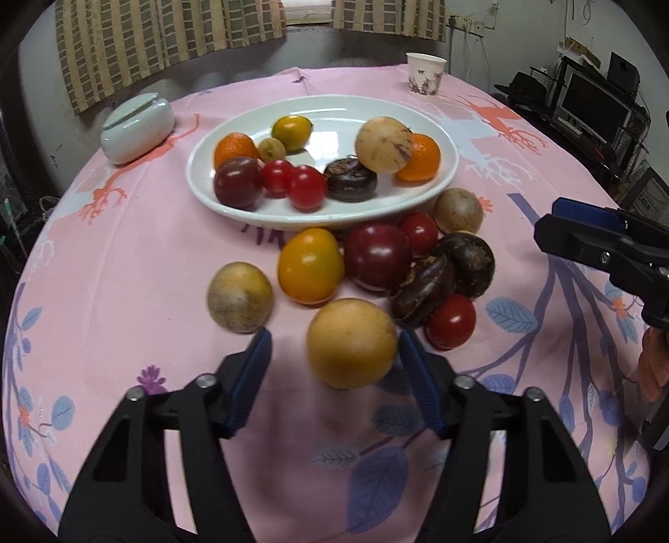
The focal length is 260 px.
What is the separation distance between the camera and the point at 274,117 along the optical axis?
0.912 feet

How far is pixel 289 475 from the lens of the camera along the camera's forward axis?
0.310 ft

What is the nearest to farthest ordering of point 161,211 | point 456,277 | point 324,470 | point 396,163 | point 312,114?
point 324,470 < point 456,277 < point 396,163 < point 161,211 < point 312,114

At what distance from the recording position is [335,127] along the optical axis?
0.277m

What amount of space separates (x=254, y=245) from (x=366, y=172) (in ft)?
0.318

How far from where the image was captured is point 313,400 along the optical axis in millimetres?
120

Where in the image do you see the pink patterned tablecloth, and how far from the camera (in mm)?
(126, 259), 170 mm

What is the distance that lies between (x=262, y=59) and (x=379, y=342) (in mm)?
1059

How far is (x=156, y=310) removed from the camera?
0.146m

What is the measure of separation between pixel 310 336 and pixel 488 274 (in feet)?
0.336

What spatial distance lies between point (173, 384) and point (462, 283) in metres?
0.179

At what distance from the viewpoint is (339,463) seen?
0.325 ft

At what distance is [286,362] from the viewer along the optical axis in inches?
5.20

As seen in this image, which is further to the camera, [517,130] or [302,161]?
[517,130]

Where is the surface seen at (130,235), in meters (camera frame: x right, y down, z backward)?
(-0.193, -0.028, -0.186)

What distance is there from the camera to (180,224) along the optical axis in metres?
0.193

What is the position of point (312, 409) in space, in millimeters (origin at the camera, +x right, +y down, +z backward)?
(-12, 74, -117)

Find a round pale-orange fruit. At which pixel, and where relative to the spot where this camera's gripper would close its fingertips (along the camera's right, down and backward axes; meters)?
(352, 343), offset (0.008, -0.001, 0.023)

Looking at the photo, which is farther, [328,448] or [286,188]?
[286,188]
